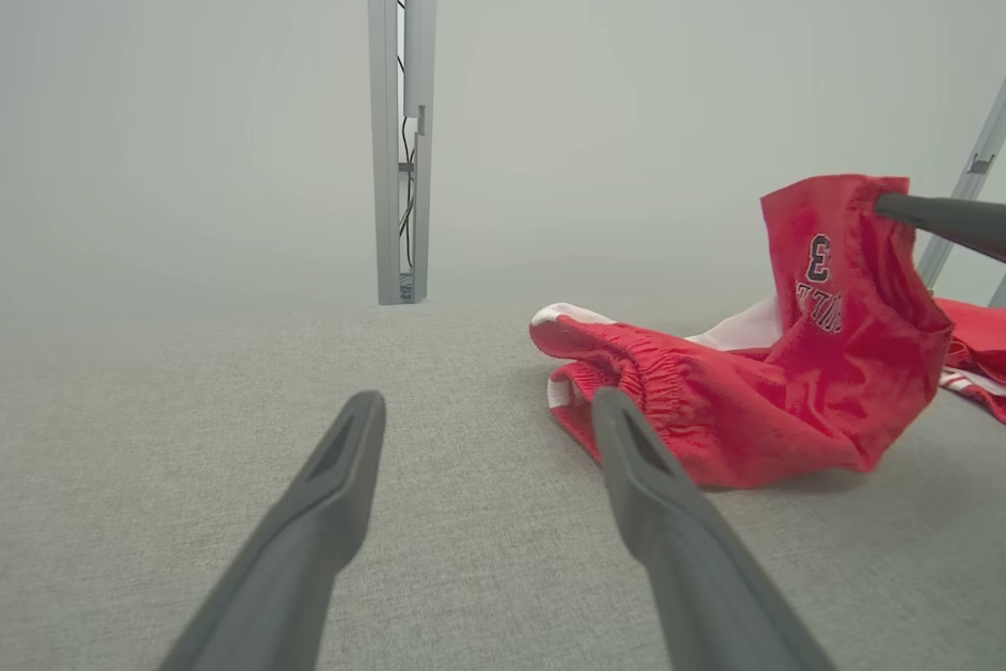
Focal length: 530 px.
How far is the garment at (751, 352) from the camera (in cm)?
25.8
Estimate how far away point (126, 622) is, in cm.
18.5
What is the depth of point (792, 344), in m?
0.279
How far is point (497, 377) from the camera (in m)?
0.344
